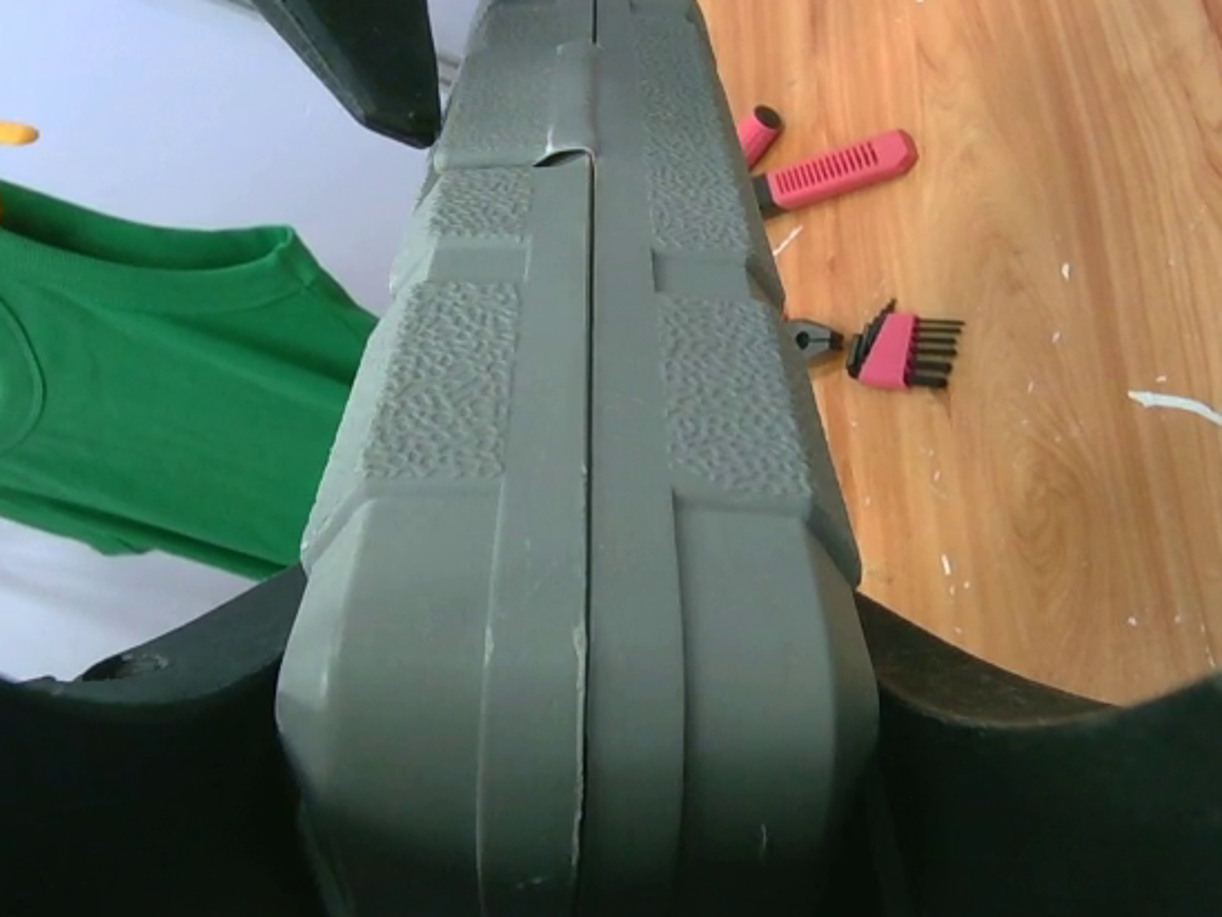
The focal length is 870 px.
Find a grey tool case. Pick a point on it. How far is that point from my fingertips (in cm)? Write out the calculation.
Where the fingertips would meet: at (577, 512), depth ≈ 14.9 cm
Grey tool case: at (628, 479), depth ≈ 6.8 cm
Forward = object depth − fingertip depth = 6.8 − 14.9 = -8.1 cm
Right of the fingertips ≈ 0.4 cm
Down from the fingertips ≈ -1.3 cm
Distance = √(forward² + right² + down²) = √((-8.1)² + 0.4² + (-1.3)²) = 8.2 cm
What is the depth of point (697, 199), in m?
0.102
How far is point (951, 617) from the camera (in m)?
0.347
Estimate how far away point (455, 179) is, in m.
0.103
